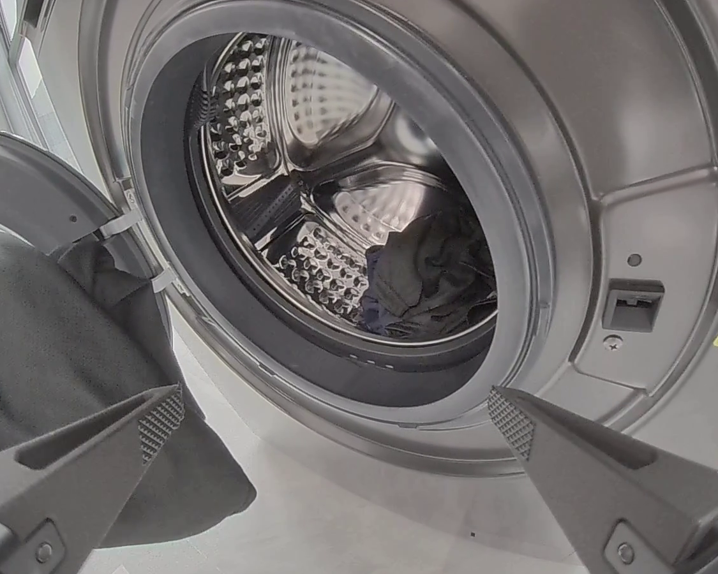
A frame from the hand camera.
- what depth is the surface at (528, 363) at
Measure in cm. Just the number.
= 15.6
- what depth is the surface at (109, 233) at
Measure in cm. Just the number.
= 27.2
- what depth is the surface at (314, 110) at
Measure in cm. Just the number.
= 45.0
